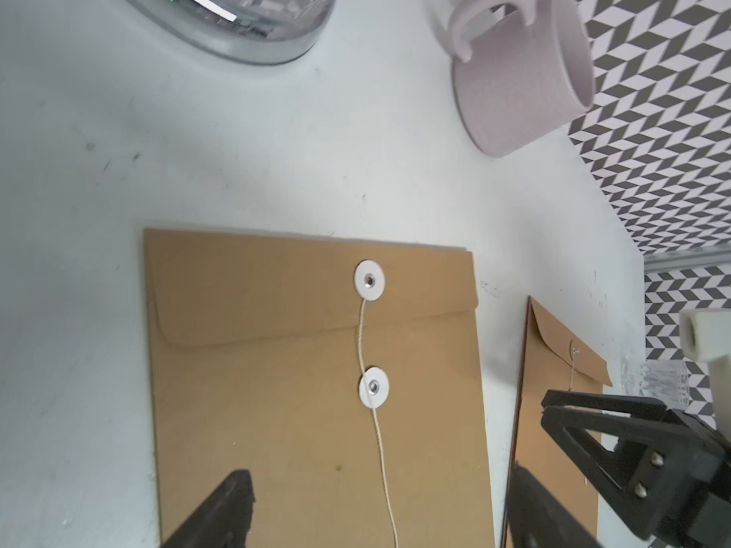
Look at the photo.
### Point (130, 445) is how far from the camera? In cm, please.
Approximately 13.5 centimetres.

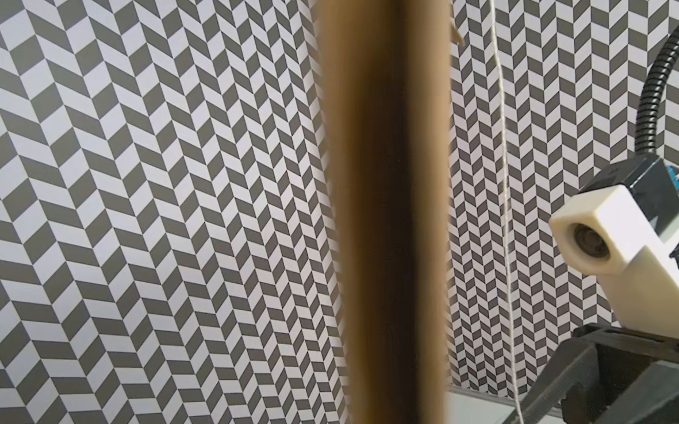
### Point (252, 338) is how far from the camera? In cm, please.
Approximately 60.9 centimetres.

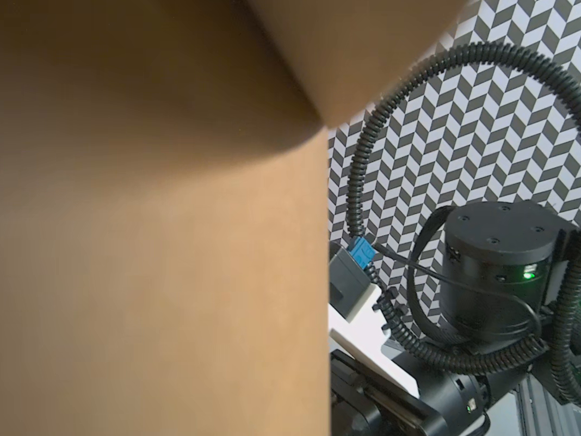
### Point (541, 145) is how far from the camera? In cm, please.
Approximately 57.5 centimetres.

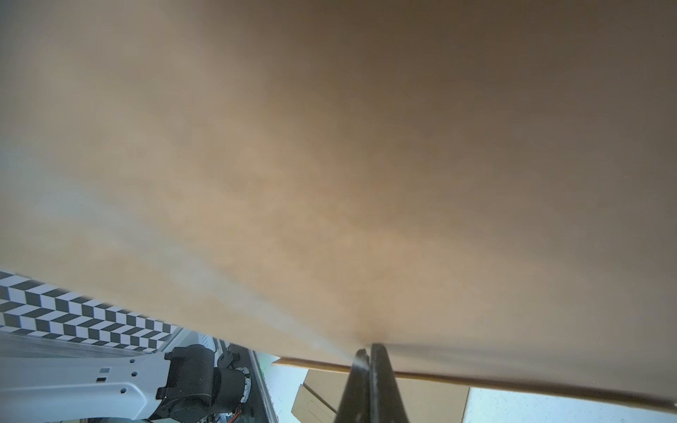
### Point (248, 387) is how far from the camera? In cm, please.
Approximately 41.8 centimetres.

